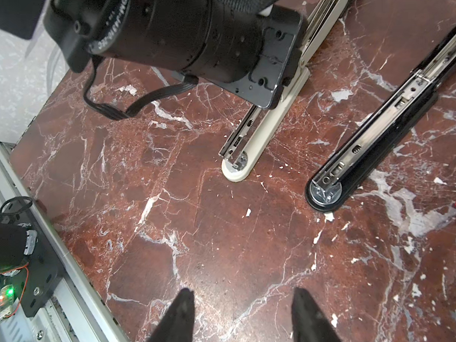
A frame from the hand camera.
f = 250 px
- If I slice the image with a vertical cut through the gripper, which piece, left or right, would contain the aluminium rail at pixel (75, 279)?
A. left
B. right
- A.
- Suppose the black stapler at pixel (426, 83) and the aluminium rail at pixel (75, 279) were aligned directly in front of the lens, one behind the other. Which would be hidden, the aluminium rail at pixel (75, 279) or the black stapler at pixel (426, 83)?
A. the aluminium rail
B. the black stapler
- A.
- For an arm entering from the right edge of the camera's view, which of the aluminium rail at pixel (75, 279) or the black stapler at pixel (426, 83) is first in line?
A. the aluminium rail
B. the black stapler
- B.
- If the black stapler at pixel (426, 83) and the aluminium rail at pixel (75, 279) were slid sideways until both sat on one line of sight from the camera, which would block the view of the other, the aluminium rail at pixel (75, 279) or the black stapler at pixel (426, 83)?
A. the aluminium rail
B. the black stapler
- B.
